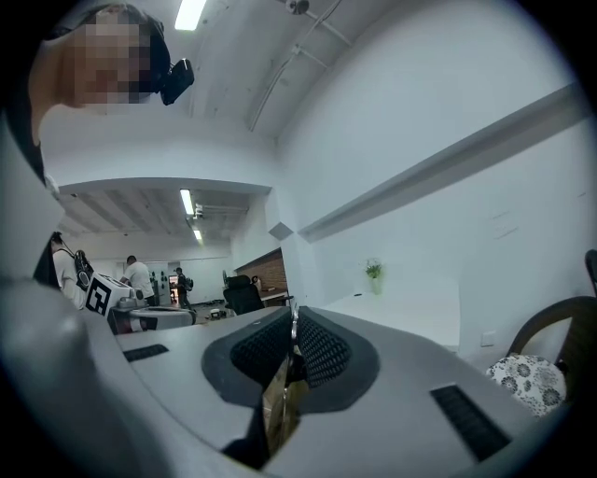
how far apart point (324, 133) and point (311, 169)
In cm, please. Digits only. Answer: 40.4
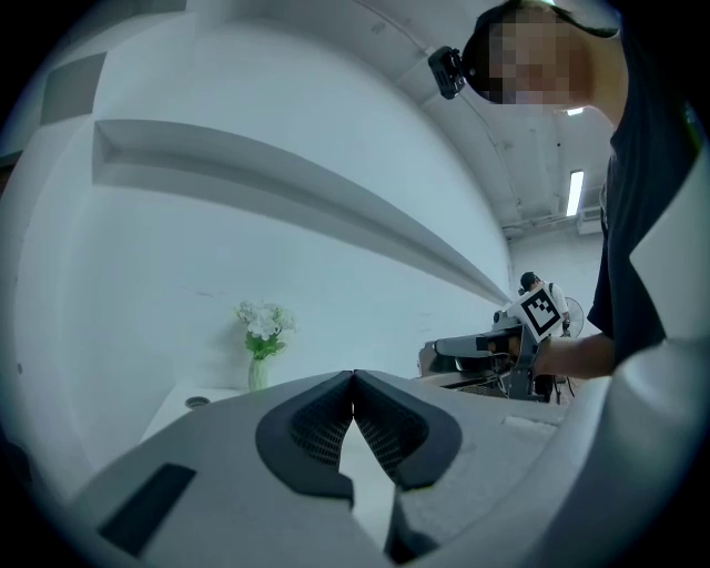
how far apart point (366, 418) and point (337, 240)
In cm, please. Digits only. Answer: 66.6
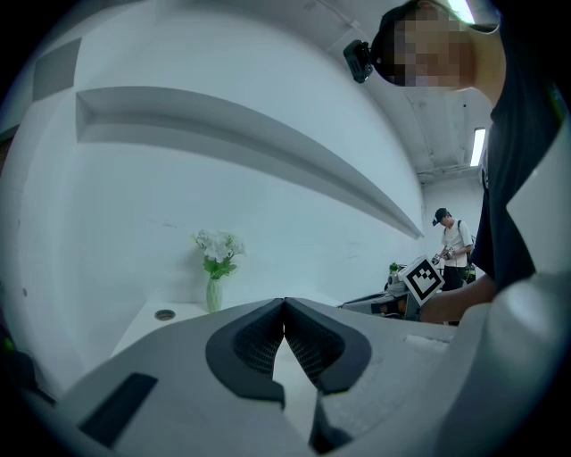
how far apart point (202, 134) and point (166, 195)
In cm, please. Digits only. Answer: 29.9
